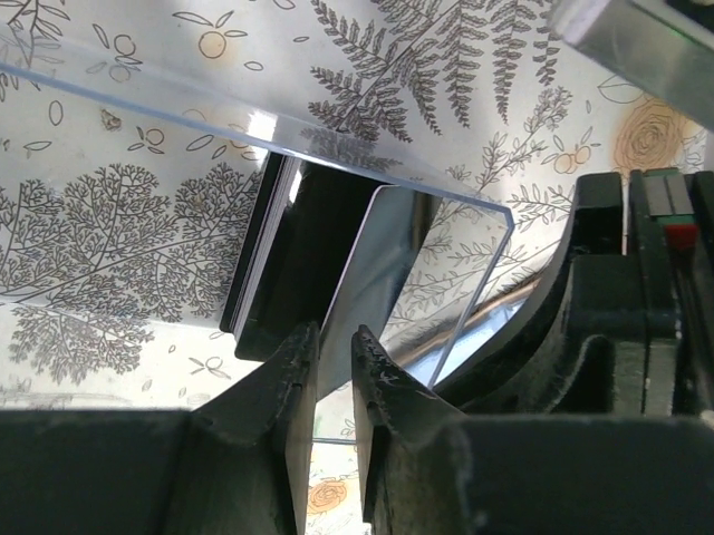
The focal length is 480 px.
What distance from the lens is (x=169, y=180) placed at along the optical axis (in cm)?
16.7

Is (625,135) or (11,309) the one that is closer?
(11,309)

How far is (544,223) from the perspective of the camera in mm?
233

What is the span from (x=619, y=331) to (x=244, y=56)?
137 mm

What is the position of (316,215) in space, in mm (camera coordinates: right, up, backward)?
(-15, 18, -171)

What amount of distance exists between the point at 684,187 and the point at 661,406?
0.053 meters

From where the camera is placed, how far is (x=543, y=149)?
0.701ft

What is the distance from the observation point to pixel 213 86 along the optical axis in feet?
0.518

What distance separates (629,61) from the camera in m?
0.072

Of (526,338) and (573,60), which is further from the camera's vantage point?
(573,60)

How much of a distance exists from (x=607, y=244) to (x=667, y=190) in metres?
0.017

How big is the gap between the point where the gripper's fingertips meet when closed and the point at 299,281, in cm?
3.8

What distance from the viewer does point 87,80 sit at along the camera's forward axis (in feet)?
0.458

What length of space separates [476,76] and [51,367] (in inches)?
7.96

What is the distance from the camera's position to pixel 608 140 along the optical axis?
0.223 metres

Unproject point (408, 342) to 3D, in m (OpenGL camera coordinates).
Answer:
(0.026, -0.038, -0.241)

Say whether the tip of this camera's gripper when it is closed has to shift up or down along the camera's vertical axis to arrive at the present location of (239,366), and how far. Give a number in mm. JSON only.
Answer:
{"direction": "down", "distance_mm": 24}

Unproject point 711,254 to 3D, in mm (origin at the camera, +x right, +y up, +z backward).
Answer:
(69, 2, -95)

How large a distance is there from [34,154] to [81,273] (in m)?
0.044

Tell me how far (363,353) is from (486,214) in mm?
129

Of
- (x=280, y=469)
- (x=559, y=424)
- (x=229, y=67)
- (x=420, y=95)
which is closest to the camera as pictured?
(x=559, y=424)

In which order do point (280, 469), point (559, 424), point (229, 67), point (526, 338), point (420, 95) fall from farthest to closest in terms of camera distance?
point (420, 95) > point (229, 67) > point (526, 338) > point (280, 469) > point (559, 424)

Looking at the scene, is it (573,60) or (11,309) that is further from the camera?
(573,60)

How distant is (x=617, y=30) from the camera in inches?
2.77

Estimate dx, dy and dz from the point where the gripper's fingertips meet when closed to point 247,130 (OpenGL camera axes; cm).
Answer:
(-2.8, 6.4, -0.4)

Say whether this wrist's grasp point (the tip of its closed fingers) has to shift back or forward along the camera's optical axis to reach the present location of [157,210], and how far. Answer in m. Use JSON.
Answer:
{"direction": "forward", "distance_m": 0.021}

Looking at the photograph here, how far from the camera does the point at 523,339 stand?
137 mm
